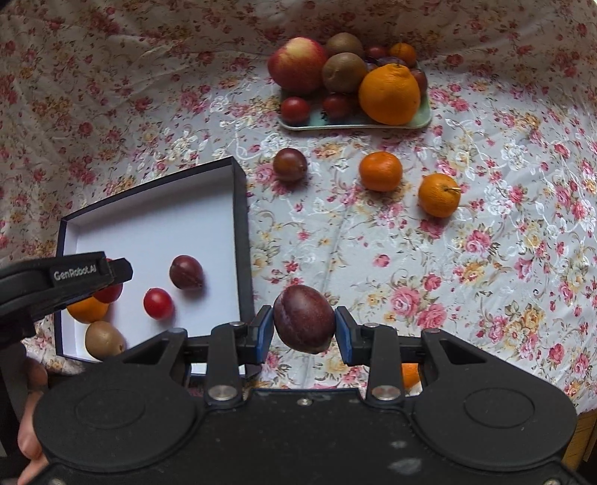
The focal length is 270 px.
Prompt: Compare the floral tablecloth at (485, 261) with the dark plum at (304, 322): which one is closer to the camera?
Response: The dark plum sits closer.

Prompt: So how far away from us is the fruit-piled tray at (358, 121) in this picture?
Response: 292 mm from the camera.

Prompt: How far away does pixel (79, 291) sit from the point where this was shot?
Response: It's 93 mm away.

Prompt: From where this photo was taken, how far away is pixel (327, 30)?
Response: About 289 mm from the camera.

